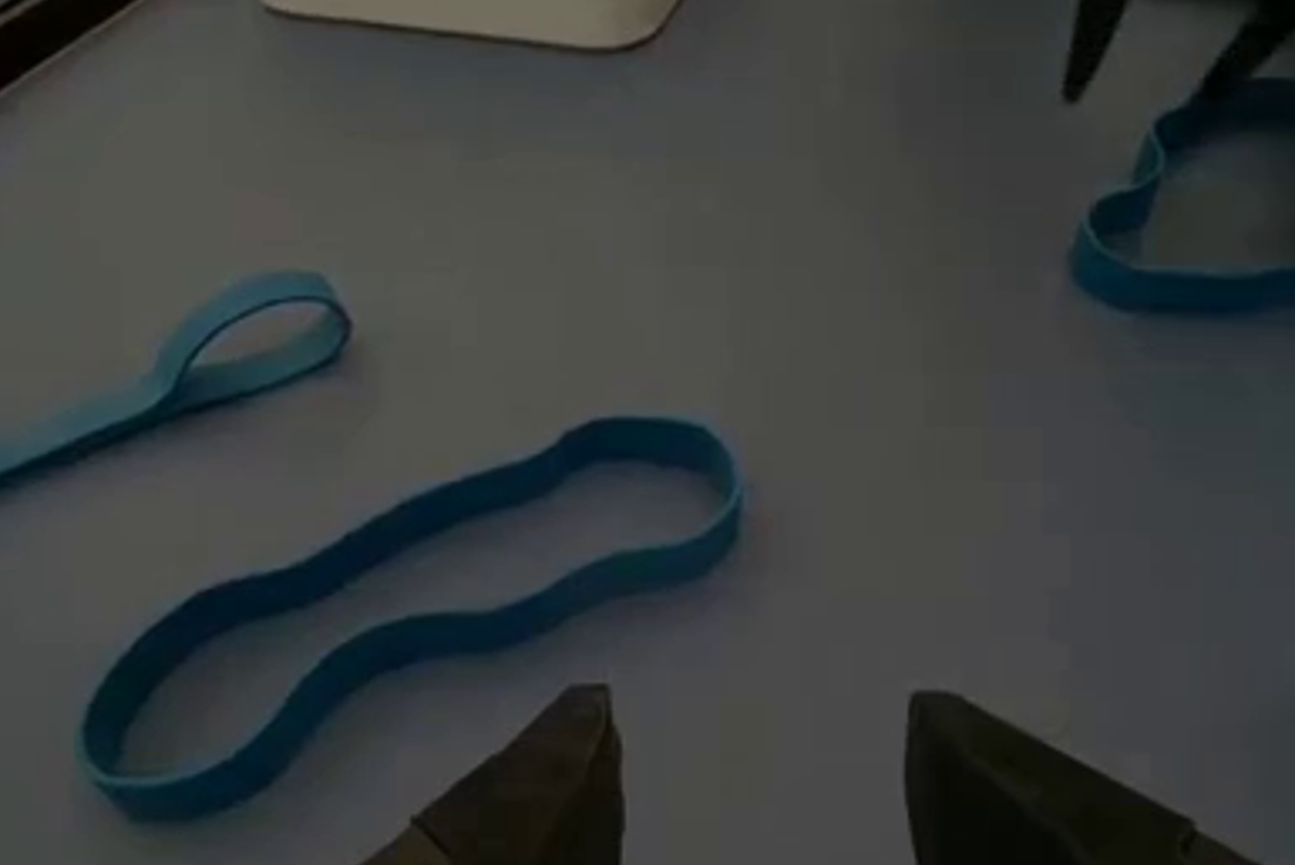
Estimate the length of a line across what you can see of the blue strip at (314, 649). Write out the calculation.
Actual span: about 15.6 cm
Endpoints: (84, 763), (724, 448)
Span in the image = sqrt((724 - 84)^2 + (763 - 448)^2) = 713 px
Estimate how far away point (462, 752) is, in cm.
22.5
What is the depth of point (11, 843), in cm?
21.3
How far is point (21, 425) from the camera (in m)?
0.29
